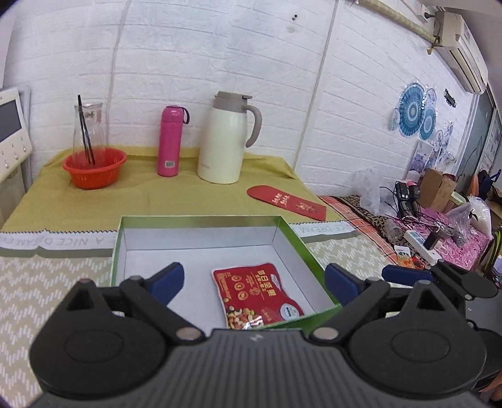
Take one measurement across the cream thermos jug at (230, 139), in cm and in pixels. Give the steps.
Real span ≈ 13.9 cm
Opposite edges: (204, 132), (252, 145)
Span in pixels = sqrt((252 - 204)^2 + (145 - 132)^2) = 50 px
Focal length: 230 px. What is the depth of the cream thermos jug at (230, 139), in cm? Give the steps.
Depth = focal length * real span / span in pixels = 230 * 13.9 / 50 = 63.9 cm
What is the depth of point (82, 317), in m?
0.054
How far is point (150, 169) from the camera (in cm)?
63.3
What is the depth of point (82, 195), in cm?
44.1
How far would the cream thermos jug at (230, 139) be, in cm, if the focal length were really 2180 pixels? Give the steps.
Depth = focal length * real span / span in pixels = 2180 * 13.9 / 50 = 606.0 cm
